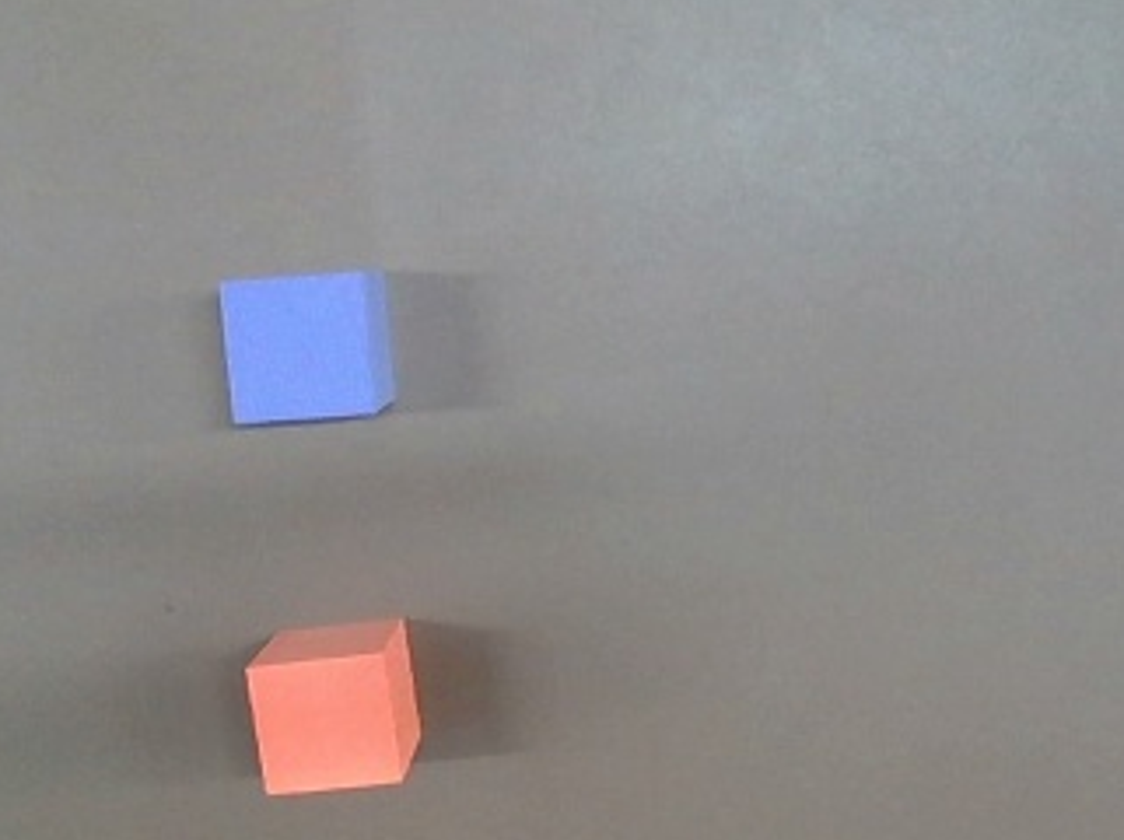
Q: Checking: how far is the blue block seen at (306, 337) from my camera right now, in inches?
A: approx. 22.1 in
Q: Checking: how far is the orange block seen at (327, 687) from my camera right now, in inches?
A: approx. 23.2 in
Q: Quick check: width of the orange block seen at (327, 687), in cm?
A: approx. 7.0 cm
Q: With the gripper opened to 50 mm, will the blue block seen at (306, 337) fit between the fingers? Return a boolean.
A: false
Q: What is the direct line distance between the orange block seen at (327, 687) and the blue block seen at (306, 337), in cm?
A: approx. 15.2 cm
